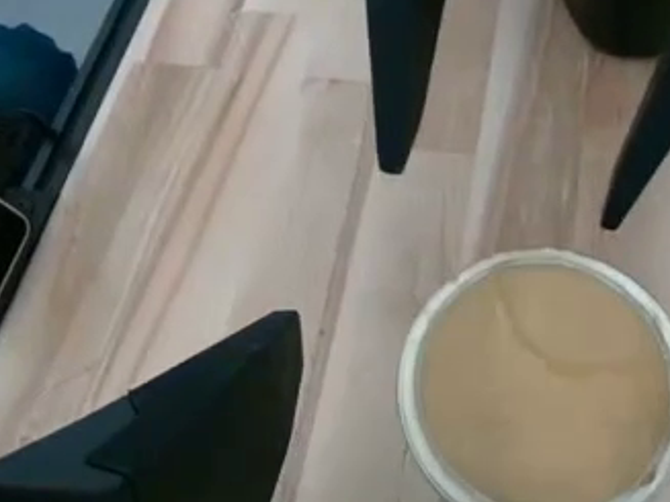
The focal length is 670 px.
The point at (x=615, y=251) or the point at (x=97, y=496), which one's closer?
The point at (x=97, y=496)
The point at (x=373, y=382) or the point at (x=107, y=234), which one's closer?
The point at (x=373, y=382)
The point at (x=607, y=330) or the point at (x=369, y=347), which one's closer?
The point at (x=607, y=330)
